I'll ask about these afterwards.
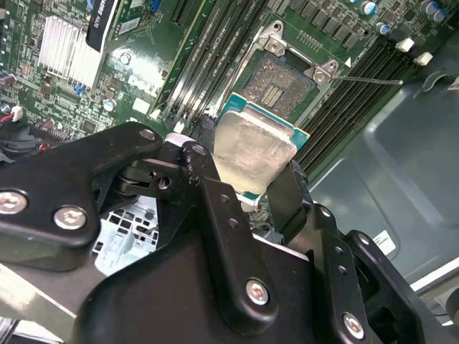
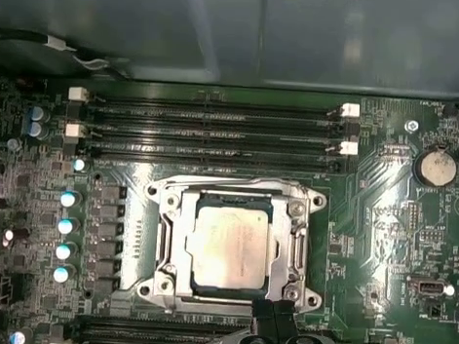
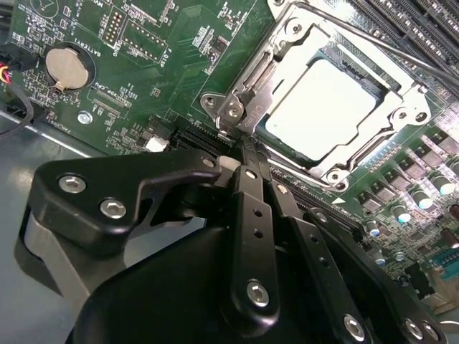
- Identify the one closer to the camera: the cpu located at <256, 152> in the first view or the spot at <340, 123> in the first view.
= cpu located at <256, 152> in the first view
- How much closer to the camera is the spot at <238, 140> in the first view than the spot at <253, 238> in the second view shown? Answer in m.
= 0.069
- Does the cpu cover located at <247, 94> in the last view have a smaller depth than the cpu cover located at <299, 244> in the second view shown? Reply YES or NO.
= YES
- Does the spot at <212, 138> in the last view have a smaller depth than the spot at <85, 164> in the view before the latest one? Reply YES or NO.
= YES
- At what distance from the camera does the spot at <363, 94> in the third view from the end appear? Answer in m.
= 0.243
